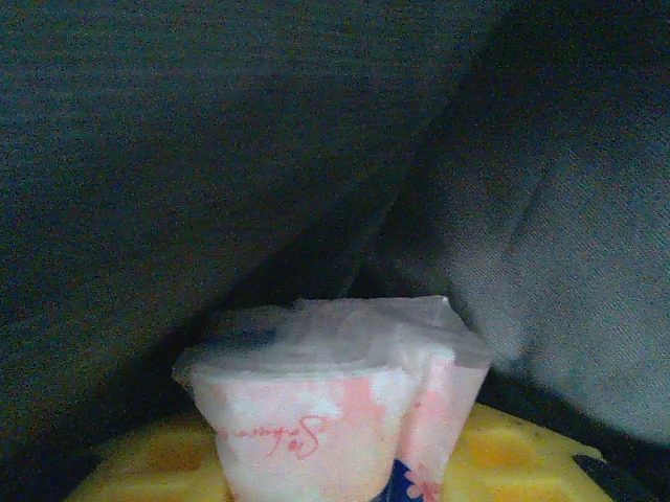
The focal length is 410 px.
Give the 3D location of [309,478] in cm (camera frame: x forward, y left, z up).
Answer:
(6.1, 0.4, -3.3)

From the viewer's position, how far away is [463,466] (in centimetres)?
6.4

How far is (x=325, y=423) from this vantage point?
5.9 centimetres

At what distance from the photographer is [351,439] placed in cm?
6.0

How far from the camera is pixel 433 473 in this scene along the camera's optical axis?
0.210 feet

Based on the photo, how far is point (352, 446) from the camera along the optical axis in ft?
0.199

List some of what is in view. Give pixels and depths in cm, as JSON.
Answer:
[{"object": "white-and-pink plastic tissue packet", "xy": [325, 397], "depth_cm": 5.7}]

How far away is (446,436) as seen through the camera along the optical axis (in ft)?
0.206

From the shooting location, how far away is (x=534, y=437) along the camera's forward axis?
68mm

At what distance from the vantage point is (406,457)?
2.62 inches

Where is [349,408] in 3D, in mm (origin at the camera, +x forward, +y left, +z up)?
(59, -2, -22)

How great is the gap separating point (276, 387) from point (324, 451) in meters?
0.013
